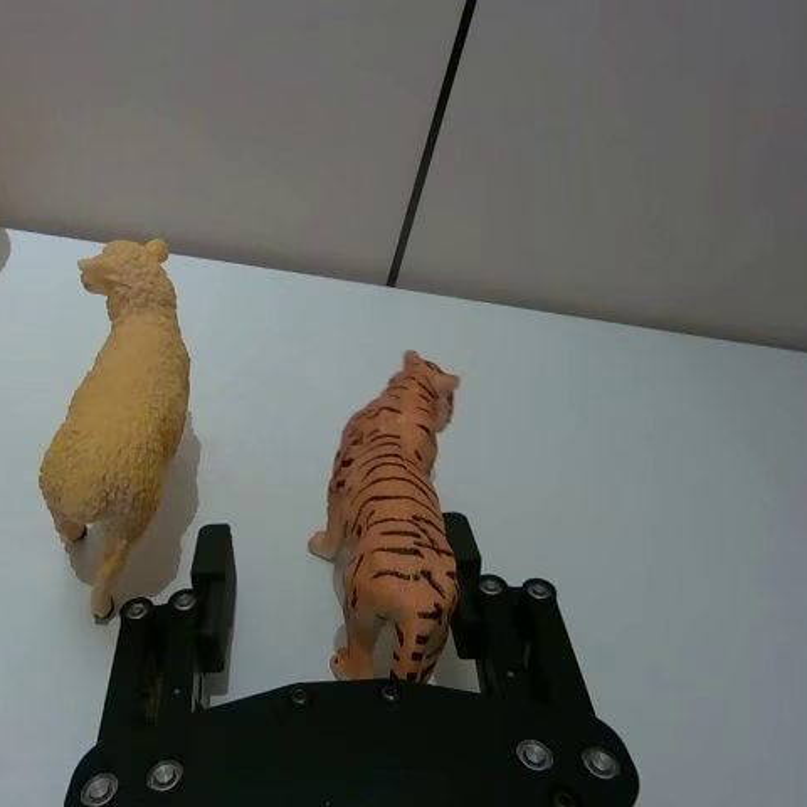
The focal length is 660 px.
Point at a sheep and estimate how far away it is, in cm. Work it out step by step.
Pixel: (118, 421)
Opposite edges: (64, 419), (180, 440)
Apparent span = √((180 - 64)² + (440 - 419)²) = 118 px
Actual span ≈ 2.7 cm
Depth = focal length × actual span / apparent span = 660 × 2.7 / 118 = 15.1 cm
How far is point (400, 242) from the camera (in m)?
0.31
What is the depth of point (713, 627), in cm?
20.7
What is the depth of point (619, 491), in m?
0.25
